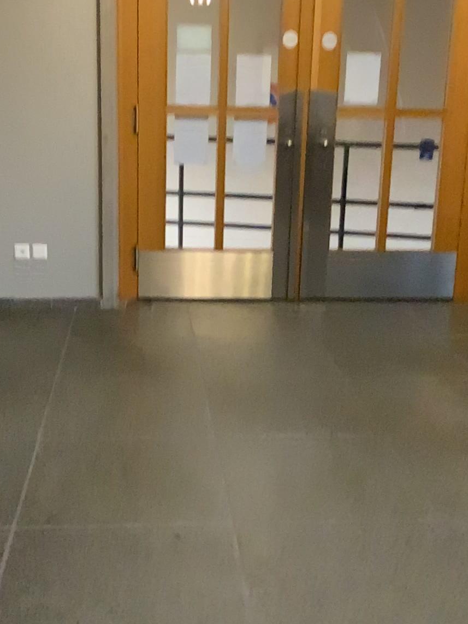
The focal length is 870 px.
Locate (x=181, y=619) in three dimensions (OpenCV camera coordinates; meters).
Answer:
(-0.14, 0.81, 2.32)

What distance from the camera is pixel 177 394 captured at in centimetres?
385

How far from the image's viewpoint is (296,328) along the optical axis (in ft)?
16.3

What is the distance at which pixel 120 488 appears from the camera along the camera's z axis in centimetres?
299

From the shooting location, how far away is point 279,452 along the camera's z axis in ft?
10.9

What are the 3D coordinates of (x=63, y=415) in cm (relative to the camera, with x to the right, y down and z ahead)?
(-71, 43, 359)

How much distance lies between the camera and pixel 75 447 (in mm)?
3282

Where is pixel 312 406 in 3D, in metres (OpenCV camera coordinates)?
(0.34, 0.41, 3.78)

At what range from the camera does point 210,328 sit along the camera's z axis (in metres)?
4.91

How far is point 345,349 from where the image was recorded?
4.60 meters

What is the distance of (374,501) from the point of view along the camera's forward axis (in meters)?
3.00

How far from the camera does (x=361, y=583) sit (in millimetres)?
2521
